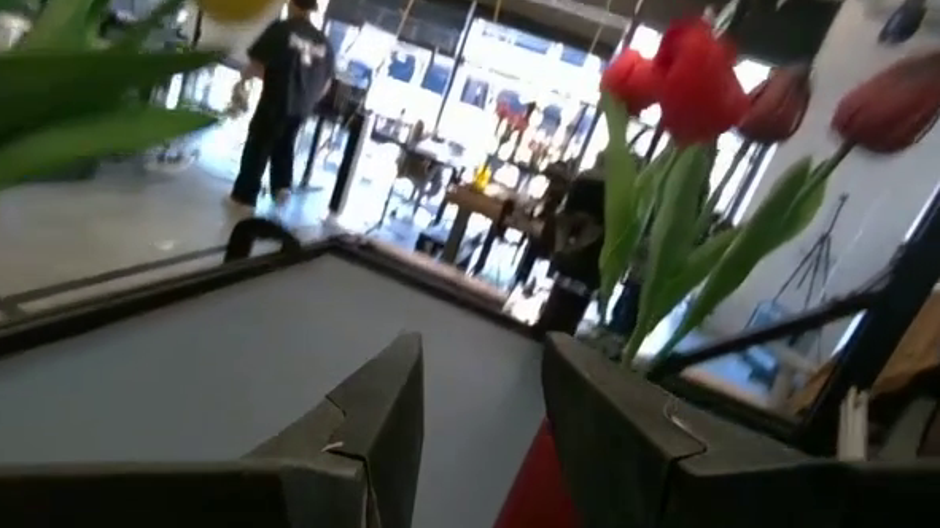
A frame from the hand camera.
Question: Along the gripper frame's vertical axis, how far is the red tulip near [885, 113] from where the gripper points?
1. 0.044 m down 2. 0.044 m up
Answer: 2.

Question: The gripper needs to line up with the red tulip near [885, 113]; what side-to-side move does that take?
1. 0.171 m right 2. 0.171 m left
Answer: 1.

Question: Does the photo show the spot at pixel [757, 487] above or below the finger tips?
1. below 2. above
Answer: 1.

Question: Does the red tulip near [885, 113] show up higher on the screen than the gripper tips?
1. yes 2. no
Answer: 1.

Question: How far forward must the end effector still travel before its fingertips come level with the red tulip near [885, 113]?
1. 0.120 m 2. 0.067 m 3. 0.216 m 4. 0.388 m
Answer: 1.

